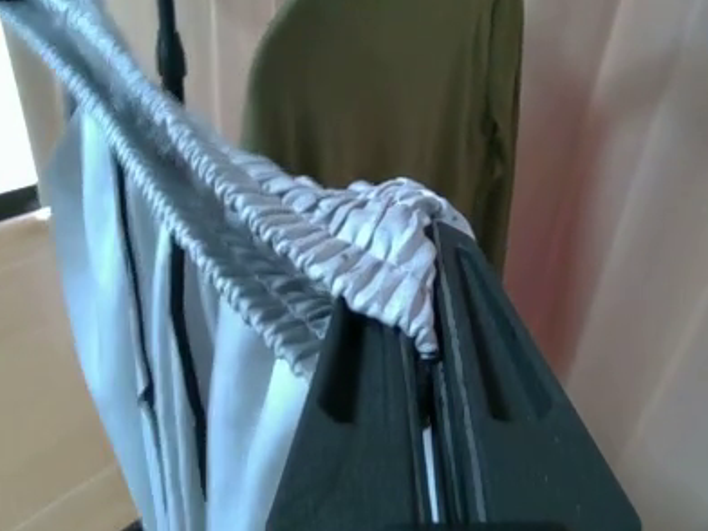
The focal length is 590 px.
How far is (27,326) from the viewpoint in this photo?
1.38 meters

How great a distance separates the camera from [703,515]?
75.2 centimetres

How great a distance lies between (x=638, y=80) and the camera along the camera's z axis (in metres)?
0.59

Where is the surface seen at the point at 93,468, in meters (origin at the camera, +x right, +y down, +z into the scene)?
(-0.476, 0.372, 1.078)

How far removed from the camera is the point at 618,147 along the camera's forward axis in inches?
24.73

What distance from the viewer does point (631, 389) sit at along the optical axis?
29.15 inches

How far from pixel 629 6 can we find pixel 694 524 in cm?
66.4

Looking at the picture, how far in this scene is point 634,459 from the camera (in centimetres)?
77.8

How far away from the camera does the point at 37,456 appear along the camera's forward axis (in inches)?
43.23

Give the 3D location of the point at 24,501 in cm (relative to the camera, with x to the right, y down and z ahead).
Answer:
(-57.1, 41.0, 102.4)

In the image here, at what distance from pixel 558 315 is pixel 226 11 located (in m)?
0.65

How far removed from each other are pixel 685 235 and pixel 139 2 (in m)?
0.89

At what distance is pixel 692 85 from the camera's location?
0.56 m

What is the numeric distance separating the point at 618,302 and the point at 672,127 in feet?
0.72

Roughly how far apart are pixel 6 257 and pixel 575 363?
1.48 meters

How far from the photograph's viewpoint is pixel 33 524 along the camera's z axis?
3.250ft

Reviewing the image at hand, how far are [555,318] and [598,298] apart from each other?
6.7 centimetres

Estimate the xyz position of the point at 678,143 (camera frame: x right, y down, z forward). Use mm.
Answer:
(336, -126, 592)
